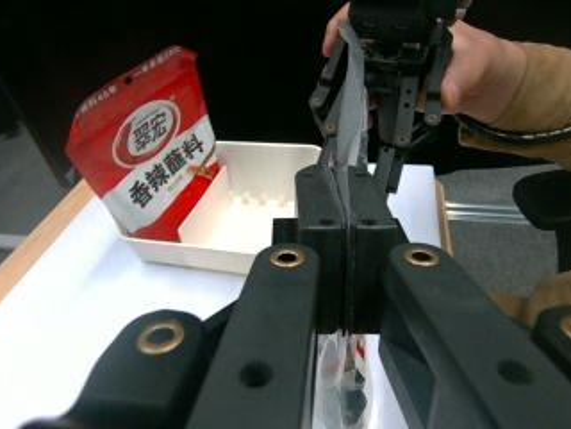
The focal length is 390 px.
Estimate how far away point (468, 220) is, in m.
1.412
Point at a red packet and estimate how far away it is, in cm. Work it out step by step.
Position in the image: (140, 147)
Endpoints: (97, 193), (207, 119)
Span in the image = √((207 - 97)² + (193 - 119)²) = 133 px
Physical span ≈ 14.9 cm
Depth = focal length × physical span / span in the image = 390 × 14.9 / 133 = 43.7 cm
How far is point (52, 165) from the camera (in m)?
1.435
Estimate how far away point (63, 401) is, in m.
0.354
